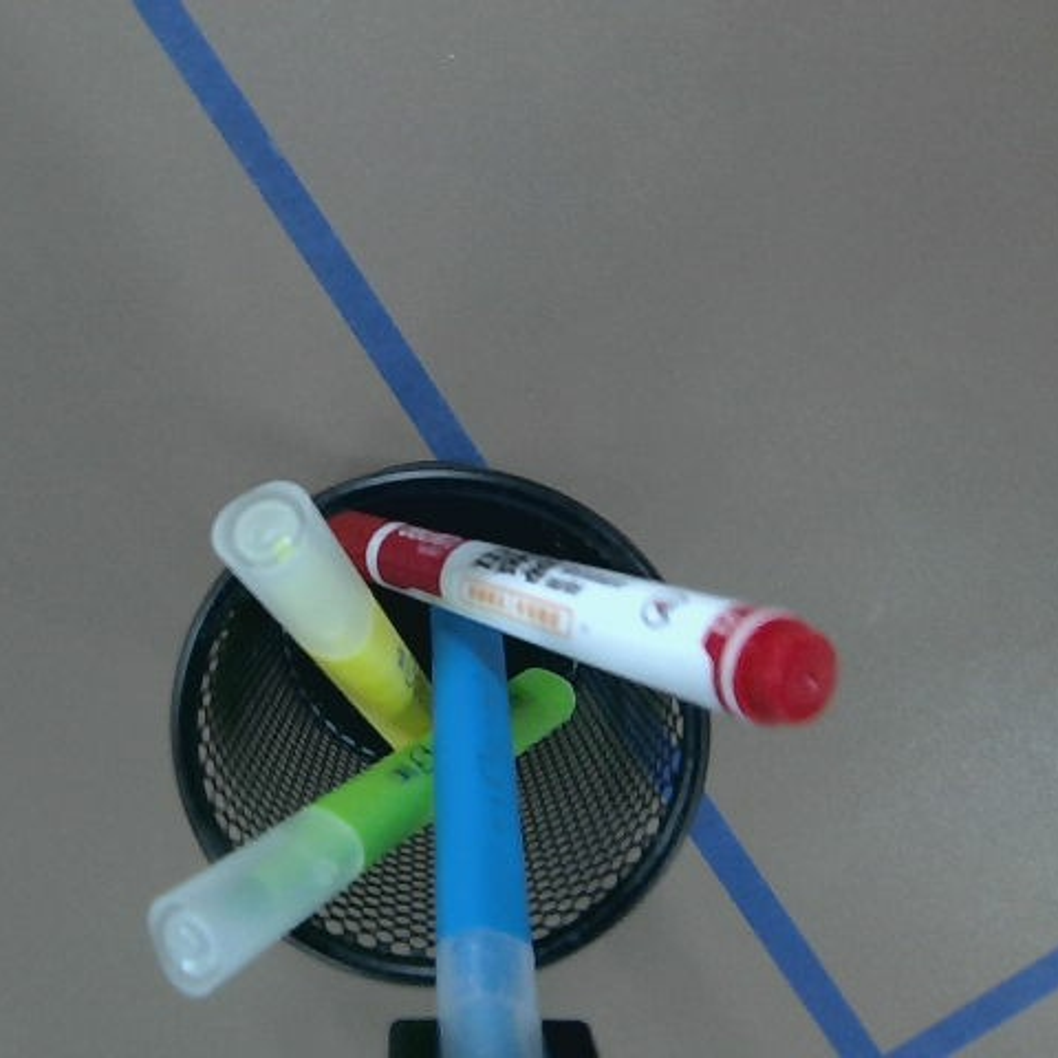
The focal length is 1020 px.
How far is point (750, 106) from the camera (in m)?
0.25
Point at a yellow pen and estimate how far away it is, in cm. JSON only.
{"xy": [276, 541], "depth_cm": 14.8}
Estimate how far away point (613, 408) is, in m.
0.26
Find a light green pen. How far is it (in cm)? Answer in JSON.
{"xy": [221, 915], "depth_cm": 15.1}
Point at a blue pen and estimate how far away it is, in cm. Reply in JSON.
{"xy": [486, 990], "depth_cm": 13.7}
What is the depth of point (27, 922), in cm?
27.3
